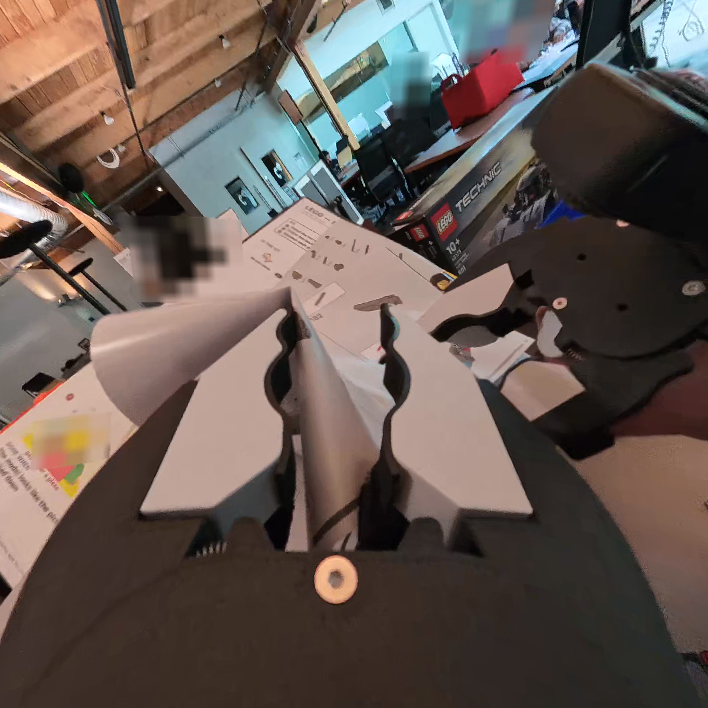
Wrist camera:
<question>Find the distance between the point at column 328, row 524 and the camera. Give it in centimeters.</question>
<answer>Looks like 10.3 centimeters.</answer>
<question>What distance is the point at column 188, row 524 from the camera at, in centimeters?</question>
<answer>Around 6.0 centimeters.</answer>
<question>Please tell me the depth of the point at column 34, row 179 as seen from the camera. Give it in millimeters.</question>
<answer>Somewhere near 3498 millimeters.</answer>
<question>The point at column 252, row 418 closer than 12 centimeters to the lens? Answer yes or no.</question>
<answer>yes</answer>
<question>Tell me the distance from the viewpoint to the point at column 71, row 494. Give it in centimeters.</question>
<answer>About 25.7 centimeters.</answer>
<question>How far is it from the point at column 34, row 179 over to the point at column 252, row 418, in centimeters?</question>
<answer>~526.5 centimeters</answer>
